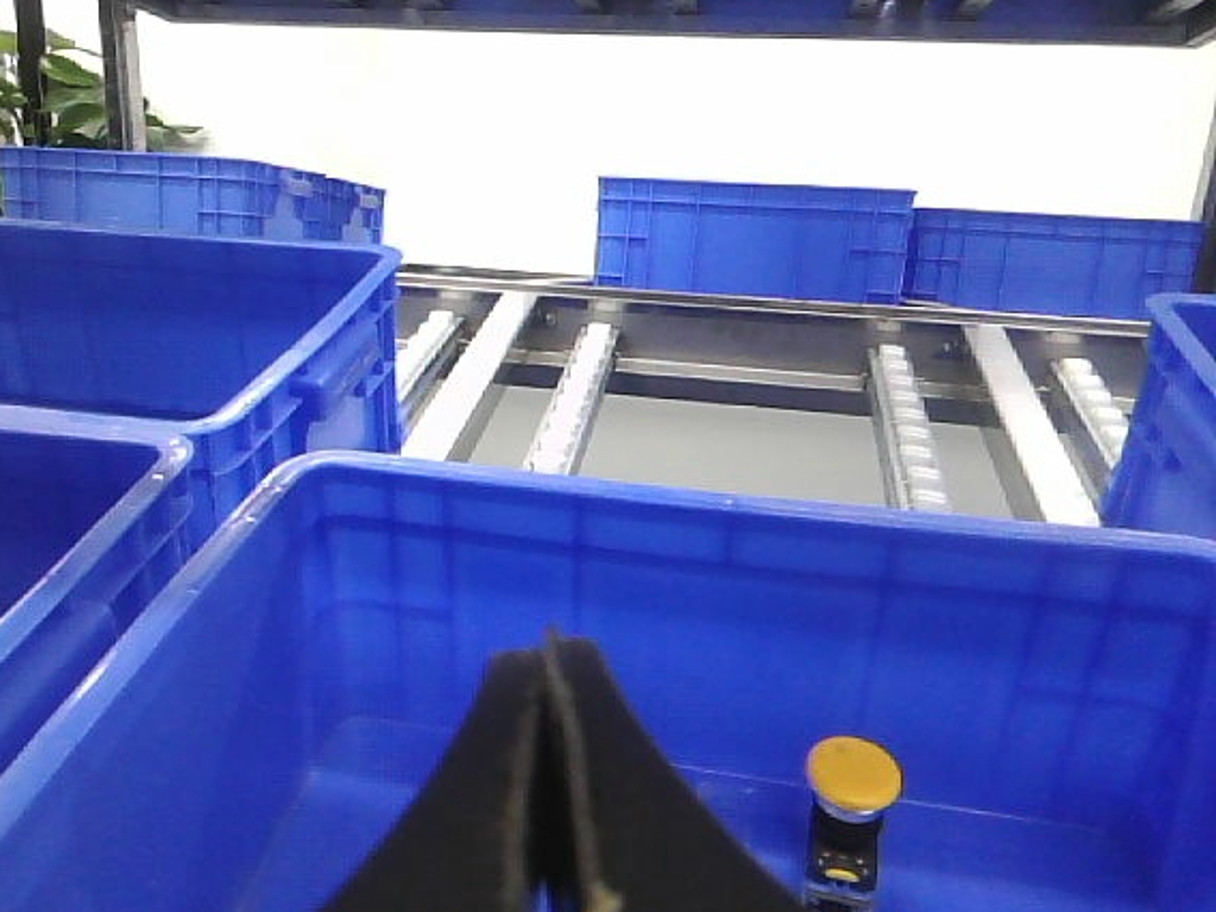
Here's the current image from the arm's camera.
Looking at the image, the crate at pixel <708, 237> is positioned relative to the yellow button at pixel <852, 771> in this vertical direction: up.
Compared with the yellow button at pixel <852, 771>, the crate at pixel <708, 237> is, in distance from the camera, farther.
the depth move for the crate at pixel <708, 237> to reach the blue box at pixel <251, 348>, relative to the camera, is closer
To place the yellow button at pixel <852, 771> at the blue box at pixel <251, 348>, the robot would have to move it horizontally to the left in the image.
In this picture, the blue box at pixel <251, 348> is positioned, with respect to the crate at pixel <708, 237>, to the left.
